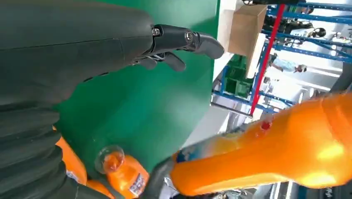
camera to point (x=98, y=179) distance pls
In centimeters, please. No need to be exact. Format: JSON
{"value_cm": 39}
camera to point (x=187, y=55) distance pls
In centimeters, please. No need to be exact. Format: JSON
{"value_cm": 59}
camera to point (x=59, y=128) distance pls
In centimeters, please. No need to be exact. Format: JSON
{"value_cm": 28}
distance from point (x=59, y=128) to point (x=187, y=55), in centimeters? No need to be exact. Format: JSON
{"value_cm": 42}
